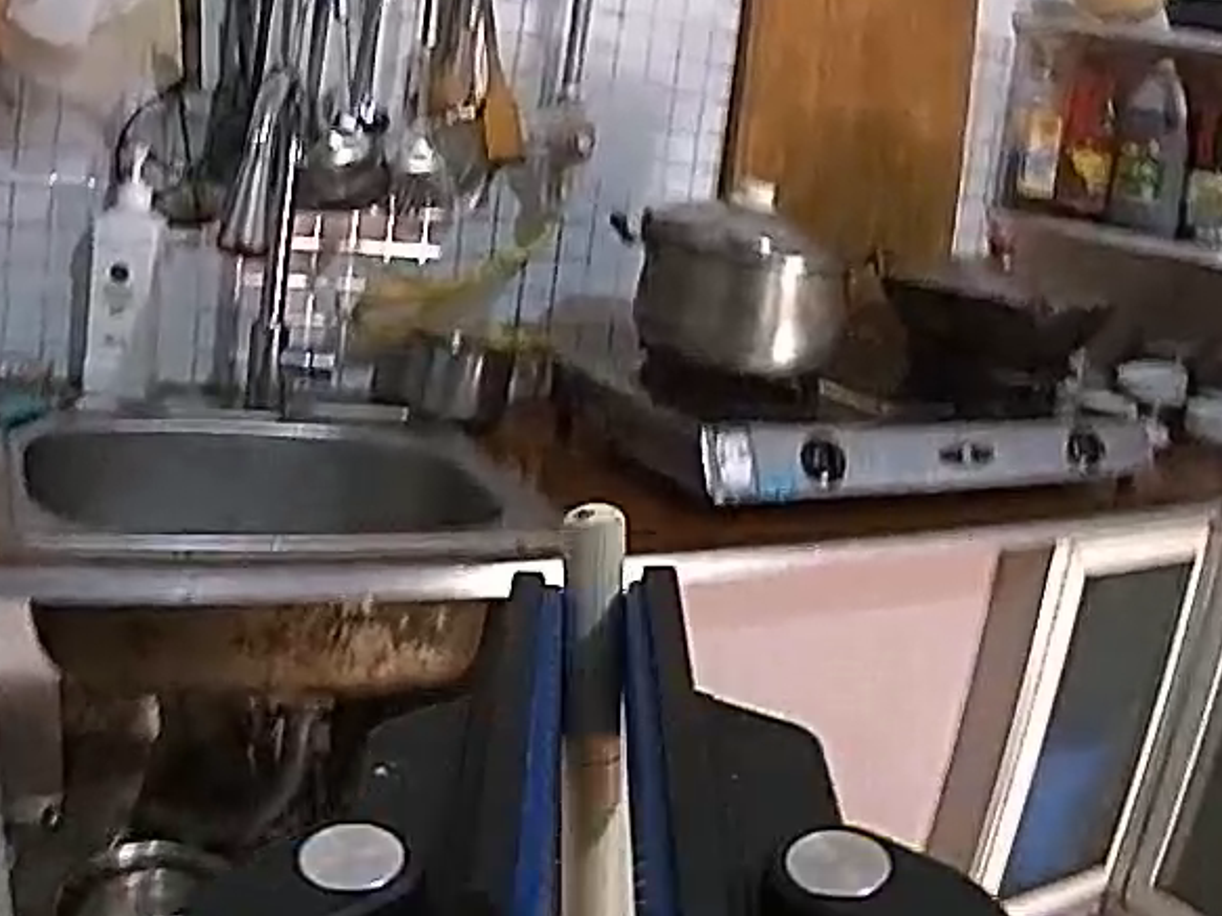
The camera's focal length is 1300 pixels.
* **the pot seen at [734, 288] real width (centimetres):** 23.8
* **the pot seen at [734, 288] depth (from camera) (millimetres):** 1385
